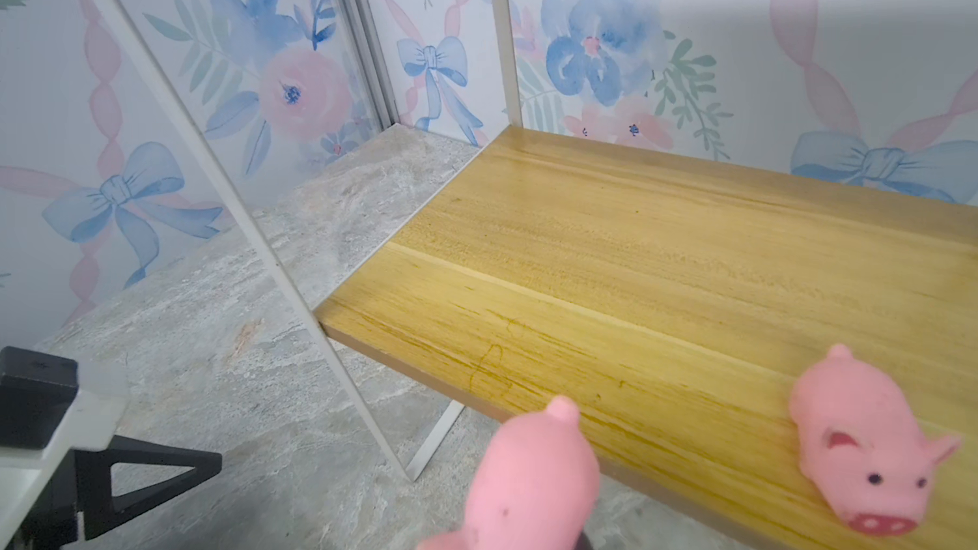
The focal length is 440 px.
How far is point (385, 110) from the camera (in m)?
0.760
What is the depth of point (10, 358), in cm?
18.7
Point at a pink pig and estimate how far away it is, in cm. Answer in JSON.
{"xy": [871, 459], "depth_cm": 11.7}
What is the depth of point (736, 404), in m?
0.159
